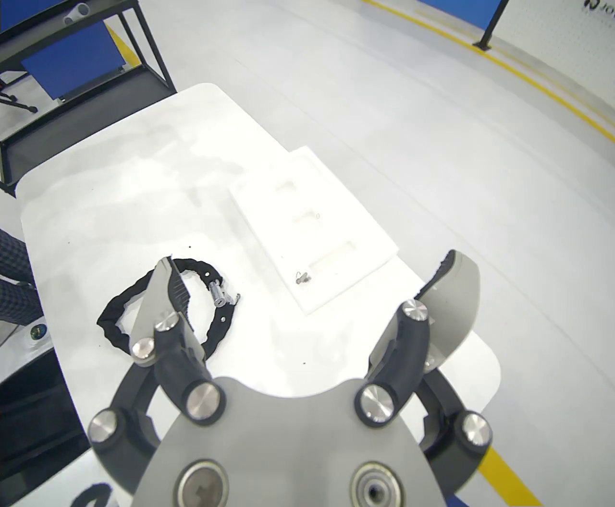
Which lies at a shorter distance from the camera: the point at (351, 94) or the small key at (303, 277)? Pretty sure it's the small key at (303, 277).
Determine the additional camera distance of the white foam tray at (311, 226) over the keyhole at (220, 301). My estimate is 6.2 centimeters.
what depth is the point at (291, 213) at Estimated at 44.9 centimeters.
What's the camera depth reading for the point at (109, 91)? Close to 104.0 centimeters.
